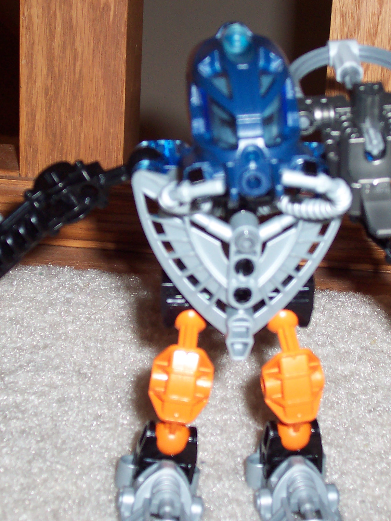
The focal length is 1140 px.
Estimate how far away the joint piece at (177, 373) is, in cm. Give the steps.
Opposite edges: (192, 309), (167, 454)
Real size ≈ 4.6 cm
Size in the image = √((192 - 167)² + (454 - 309)²) = 147 px
Distance from the camera = focal length × real size / size in the image = 1140 × 4.6 / 147 = 35.7 cm
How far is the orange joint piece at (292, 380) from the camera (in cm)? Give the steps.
Opposite edges: (273, 317), (308, 441)
Real size ≈ 4.0 cm
Size in the image = √((308 - 273)² + (441 - 317)²) = 129 px
Distance from the camera = focal length × real size / size in the image = 1140 × 4.0 / 129 = 35.3 cm
